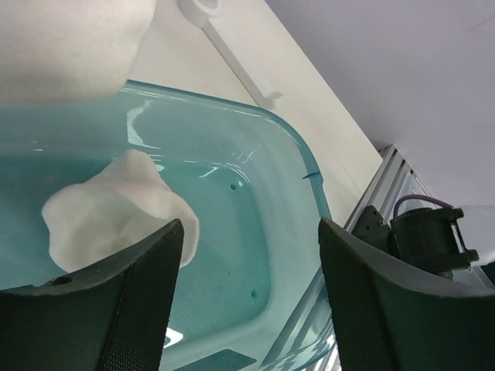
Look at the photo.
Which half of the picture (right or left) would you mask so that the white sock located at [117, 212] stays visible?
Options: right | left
right

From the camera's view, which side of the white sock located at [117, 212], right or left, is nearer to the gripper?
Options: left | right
right

